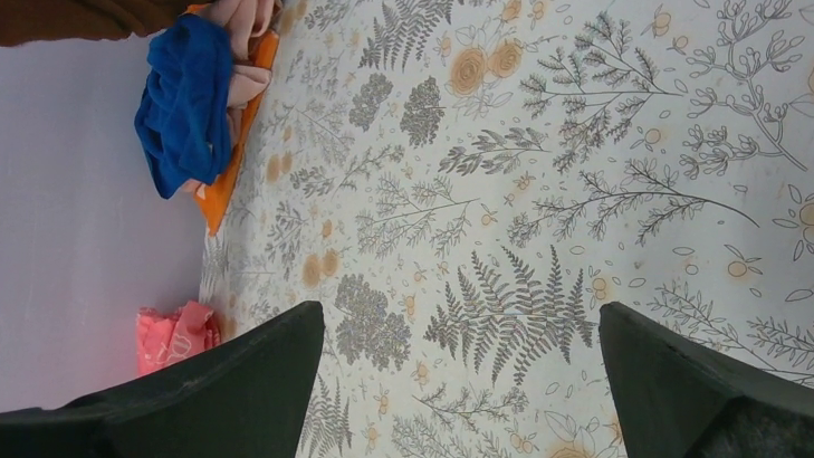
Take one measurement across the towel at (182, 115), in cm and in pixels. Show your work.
Real span ≈ 25.0 cm
Edges: (182, 185), (184, 15)
Apparent span = √((184 - 182)² + (185 - 15)²) = 170 px
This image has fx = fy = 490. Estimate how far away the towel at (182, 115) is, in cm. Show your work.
Depth = focal length × real span / apparent span = 490 × 25.0 / 170 = 72.1 cm
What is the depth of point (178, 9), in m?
0.620
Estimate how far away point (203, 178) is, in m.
0.711
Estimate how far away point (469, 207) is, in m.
0.384
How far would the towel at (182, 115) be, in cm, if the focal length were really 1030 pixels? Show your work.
Depth = focal length × real span / apparent span = 1030 × 25.0 / 170 = 151.5 cm
